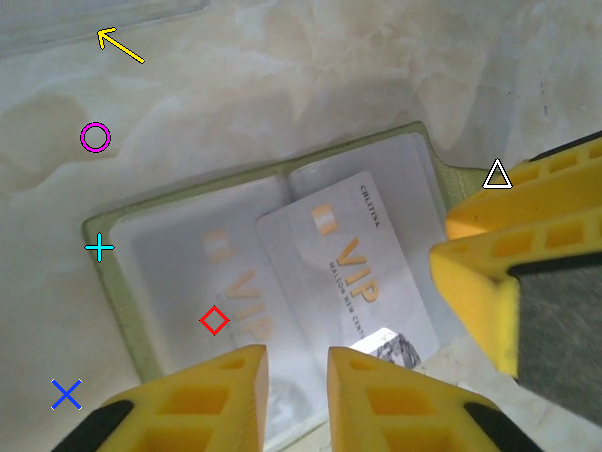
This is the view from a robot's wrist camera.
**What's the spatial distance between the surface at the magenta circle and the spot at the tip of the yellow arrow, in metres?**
0.038m

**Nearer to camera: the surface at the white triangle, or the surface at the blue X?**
the surface at the blue X

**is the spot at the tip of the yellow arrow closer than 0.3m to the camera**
yes

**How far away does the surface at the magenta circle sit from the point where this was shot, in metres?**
0.128m

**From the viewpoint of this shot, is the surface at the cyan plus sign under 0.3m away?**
yes

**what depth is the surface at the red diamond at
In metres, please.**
0.132m

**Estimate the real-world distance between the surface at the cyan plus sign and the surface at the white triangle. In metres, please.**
0.190m

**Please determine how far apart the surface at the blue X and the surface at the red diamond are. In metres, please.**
0.052m

